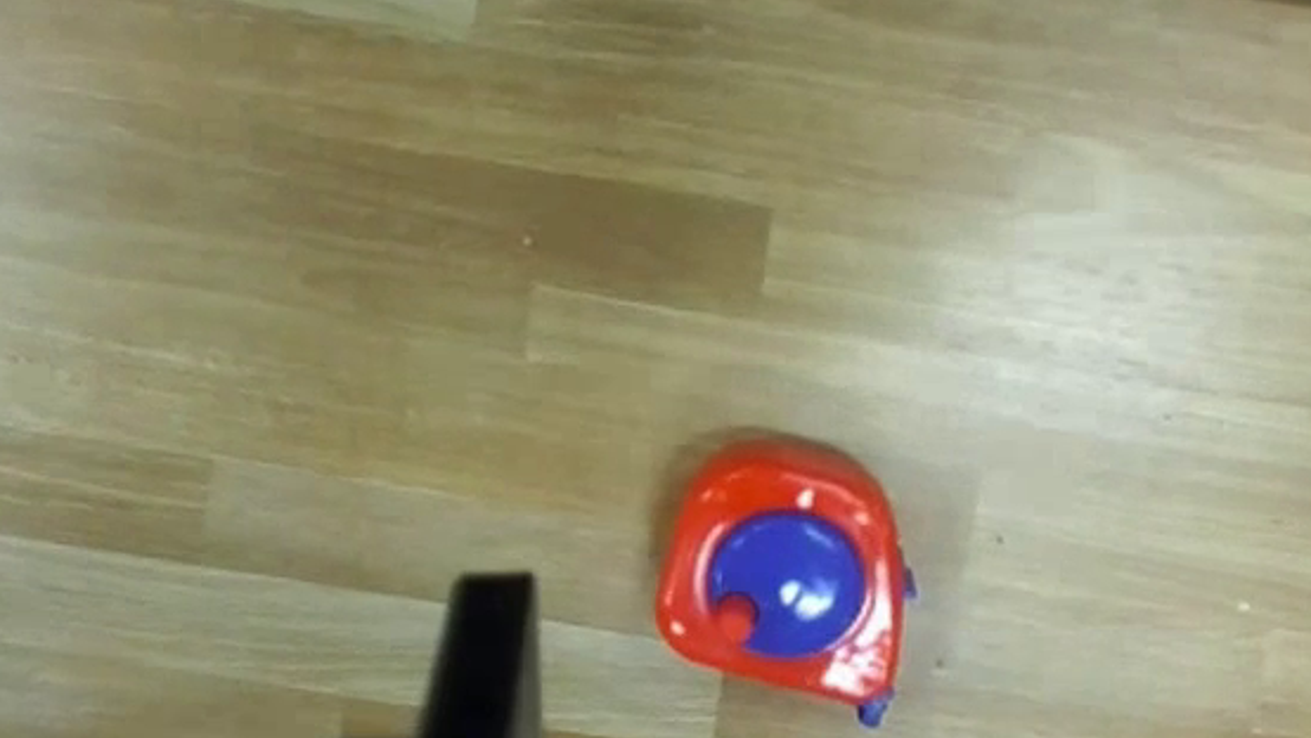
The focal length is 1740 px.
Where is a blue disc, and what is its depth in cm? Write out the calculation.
Position in the image: (782, 554)
Endpoints: (708, 584), (864, 584)
Apparent size = 864 - 708 = 156 px
Real size ≈ 3.5 cm
Distance from the camera = focal length × real size / apparent size = 1740 × 3.5 / 156 = 39.0 cm
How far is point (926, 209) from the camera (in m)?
0.40
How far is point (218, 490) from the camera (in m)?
0.42
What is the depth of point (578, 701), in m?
0.43
